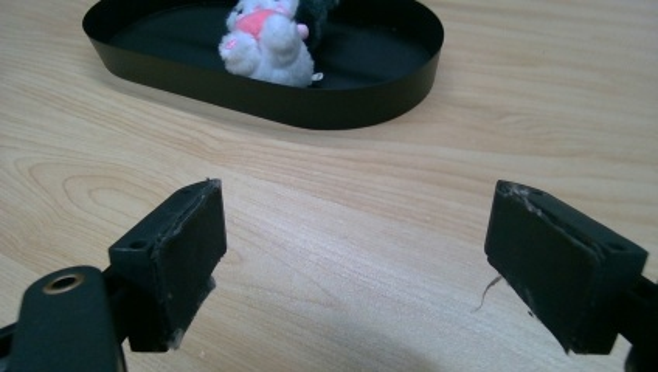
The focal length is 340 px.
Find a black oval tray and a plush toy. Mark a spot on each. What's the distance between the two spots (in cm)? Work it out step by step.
Black oval tray: at (154, 36), depth ≈ 30.8 cm
Plush toy: at (264, 50), depth ≈ 20.0 cm
Gap across the image ≈ 13.5 cm
Depth gap = 30.8 - 20.0 = 10.8 cm
Total distance = √(gap across the image² + depth gap²) = √(13.5² + 10.8²) = 17.3 cm
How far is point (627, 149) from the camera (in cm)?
19.2
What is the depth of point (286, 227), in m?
0.166
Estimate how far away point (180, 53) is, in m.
0.285
